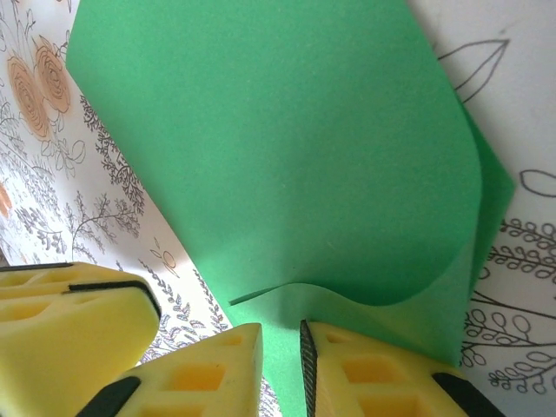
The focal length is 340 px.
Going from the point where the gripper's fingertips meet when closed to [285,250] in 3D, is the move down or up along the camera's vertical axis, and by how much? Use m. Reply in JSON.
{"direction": "up", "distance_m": 0.025}

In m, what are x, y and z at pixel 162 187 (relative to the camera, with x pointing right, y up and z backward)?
(-0.039, 0.007, -0.113)

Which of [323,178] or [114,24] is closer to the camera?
[323,178]

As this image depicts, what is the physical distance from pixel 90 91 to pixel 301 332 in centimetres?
10.9

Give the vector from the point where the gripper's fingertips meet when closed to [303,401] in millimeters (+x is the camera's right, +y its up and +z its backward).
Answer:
(6, -25, -13)

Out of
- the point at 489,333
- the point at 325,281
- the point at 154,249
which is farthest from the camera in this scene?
the point at 154,249

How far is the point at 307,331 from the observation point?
0.271 ft

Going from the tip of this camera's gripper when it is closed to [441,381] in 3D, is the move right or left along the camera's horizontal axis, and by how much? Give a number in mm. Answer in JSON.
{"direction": "right", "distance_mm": 28}

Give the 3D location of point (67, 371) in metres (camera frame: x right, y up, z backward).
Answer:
(-0.049, -0.038, -0.078)

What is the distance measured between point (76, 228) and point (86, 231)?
0.013 meters

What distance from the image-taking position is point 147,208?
0.128 m

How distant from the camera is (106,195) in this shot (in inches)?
5.85

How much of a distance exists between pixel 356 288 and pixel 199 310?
7.8 centimetres

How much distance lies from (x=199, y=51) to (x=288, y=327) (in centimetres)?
7.5

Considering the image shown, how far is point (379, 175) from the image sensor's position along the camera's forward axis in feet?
0.203

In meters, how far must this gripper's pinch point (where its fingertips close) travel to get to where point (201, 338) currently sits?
0.061

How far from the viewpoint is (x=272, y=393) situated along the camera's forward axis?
0.393ft

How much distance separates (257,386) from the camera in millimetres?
76

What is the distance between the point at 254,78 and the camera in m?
0.071

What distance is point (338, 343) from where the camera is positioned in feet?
0.247

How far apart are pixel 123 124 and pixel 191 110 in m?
0.039

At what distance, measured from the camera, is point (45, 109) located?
0.518 feet

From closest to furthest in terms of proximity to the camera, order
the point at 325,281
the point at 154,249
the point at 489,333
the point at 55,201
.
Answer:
the point at 489,333 < the point at 325,281 < the point at 154,249 < the point at 55,201

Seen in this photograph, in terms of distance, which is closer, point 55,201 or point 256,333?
point 256,333

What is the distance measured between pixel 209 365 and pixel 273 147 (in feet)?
0.157

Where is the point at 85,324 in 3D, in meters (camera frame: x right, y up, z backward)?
(-0.048, -0.029, -0.082)

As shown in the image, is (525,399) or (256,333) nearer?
(525,399)
